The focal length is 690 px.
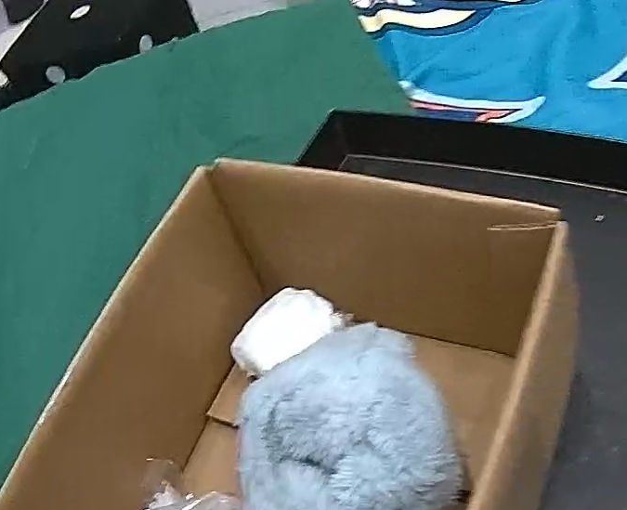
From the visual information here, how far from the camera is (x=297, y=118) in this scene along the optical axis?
454 millimetres

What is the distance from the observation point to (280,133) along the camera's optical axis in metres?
0.449

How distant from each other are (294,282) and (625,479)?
17.1 cm

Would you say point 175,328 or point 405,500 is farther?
point 175,328

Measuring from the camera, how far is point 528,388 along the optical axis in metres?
0.192

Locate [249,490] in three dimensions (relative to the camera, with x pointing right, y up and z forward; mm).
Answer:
(-22, -79, 225)

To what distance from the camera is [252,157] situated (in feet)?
1.450

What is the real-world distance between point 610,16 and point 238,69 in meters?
0.275

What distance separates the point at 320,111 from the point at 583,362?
24.3 centimetres

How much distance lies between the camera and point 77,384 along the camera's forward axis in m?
0.232

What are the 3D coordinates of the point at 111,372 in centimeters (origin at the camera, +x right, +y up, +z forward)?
(-7.6, -4.2, 24.8)

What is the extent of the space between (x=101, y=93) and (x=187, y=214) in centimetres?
30.9

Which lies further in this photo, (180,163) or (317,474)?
(180,163)

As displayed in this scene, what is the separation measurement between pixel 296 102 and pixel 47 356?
230 mm

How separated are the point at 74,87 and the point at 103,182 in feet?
0.459

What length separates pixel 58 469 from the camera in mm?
227

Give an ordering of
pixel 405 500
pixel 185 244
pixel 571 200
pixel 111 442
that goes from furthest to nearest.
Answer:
pixel 571 200, pixel 185 244, pixel 111 442, pixel 405 500

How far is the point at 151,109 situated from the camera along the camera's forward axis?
50.5 cm

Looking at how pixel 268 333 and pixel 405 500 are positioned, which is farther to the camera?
pixel 268 333

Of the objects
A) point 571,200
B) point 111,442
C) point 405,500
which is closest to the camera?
point 405,500

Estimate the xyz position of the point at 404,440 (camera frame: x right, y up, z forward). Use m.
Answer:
(0.029, -0.058, 0.212)

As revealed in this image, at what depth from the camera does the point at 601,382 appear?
0.937 feet

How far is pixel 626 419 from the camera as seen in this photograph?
27.1 centimetres
